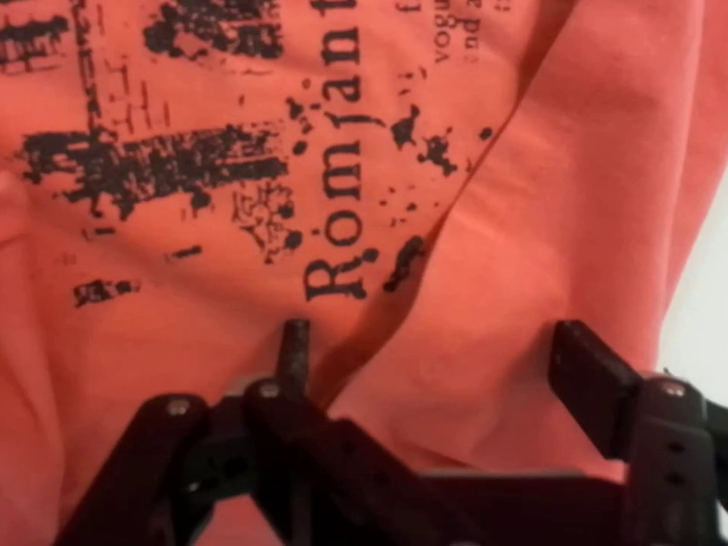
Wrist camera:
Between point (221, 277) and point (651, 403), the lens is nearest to point (651, 403).
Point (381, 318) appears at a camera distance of 16.8 cm.
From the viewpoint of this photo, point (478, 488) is 9.4 cm away.
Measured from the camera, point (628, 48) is 15.4 cm away.
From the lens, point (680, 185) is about 17.4 cm away.
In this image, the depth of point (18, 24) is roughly 13.0 cm.
